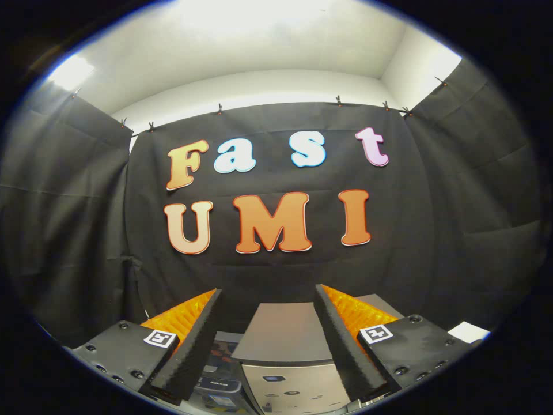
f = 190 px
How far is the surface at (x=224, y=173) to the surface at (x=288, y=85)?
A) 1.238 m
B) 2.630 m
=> A) 1.238 m
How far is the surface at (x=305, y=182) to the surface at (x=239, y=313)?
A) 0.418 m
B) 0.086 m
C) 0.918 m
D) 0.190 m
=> C) 0.918 m
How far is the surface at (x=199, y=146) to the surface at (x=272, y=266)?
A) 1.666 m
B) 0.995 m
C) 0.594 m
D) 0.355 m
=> B) 0.995 m
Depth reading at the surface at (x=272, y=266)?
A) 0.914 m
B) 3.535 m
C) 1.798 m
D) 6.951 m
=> A) 0.914 m
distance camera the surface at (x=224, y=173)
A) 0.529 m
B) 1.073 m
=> B) 1.073 m
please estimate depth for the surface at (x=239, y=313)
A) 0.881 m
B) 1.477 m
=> A) 0.881 m
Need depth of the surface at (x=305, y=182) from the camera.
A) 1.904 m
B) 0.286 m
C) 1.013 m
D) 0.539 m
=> C) 1.013 m
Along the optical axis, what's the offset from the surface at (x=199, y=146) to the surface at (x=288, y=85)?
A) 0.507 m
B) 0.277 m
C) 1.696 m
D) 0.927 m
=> B) 0.277 m
